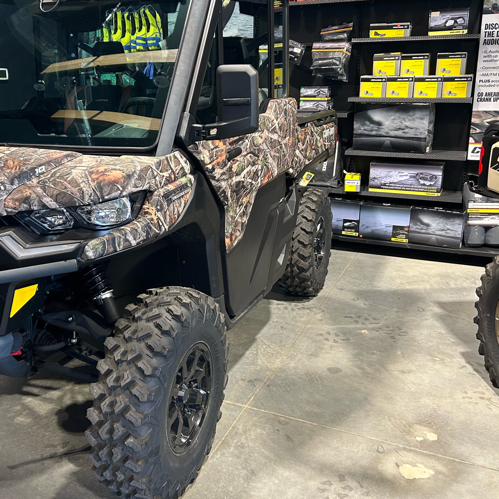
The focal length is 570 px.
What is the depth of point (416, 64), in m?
5.145
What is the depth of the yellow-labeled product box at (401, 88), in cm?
520.3
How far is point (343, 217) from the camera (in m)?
5.637
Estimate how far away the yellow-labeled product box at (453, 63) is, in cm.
508.2
